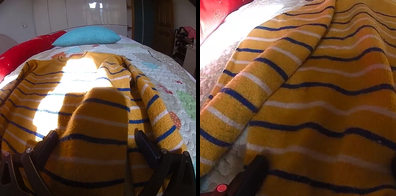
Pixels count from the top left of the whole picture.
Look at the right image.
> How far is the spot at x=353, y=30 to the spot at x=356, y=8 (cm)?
6.2 centimetres
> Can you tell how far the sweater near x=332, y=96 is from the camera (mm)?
116 millimetres
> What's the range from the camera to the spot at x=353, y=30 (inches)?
6.1 inches
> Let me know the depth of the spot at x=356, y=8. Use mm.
178 millimetres
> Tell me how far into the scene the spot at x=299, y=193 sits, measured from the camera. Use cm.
7.8 centimetres
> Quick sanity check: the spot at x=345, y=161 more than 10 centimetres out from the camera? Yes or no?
no
